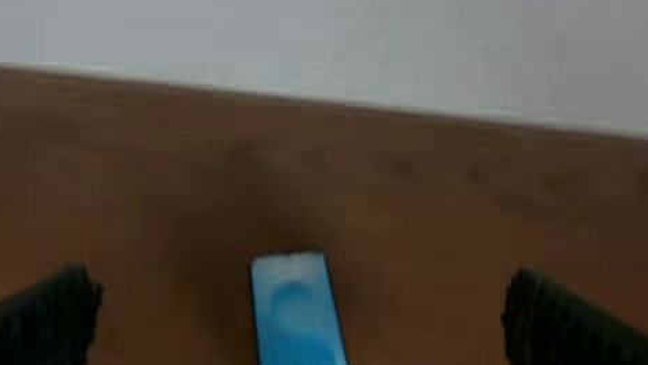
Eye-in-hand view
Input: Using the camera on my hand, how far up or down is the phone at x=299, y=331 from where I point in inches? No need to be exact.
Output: down by 10
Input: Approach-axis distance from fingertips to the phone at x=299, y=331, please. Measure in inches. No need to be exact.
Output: 8
